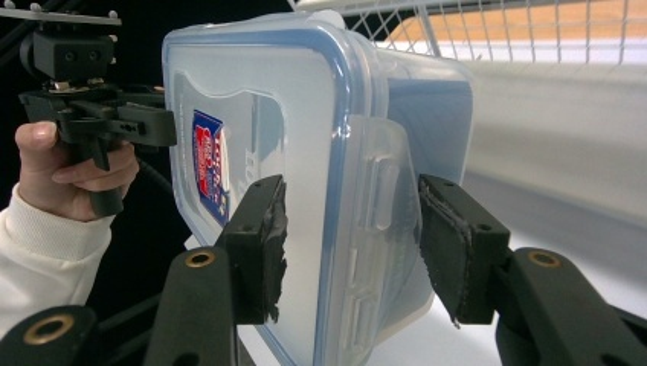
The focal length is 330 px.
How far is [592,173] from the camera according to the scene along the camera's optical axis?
26.9 centimetres

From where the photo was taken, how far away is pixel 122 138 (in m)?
0.222

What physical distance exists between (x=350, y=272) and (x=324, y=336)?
0.064ft

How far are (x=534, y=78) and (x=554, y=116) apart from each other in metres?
0.063

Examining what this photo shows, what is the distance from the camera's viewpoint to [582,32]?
1.146 feet

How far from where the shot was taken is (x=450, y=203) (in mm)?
80

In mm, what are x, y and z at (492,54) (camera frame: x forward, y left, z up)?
(412, -211, 161)

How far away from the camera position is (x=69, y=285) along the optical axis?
0.318 metres

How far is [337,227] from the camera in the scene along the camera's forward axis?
0.265 ft

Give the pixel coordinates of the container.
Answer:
(305,124)

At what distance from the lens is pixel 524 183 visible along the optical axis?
299 millimetres

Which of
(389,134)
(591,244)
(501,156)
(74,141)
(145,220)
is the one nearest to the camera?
(389,134)

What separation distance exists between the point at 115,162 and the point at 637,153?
0.417 metres

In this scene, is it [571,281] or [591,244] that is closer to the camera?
[571,281]

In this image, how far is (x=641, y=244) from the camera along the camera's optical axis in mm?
235

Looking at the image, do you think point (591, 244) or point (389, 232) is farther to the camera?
point (591, 244)

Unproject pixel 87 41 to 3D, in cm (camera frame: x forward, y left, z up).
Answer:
(25.0, 17.8, 10.7)

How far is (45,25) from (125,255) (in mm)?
1168
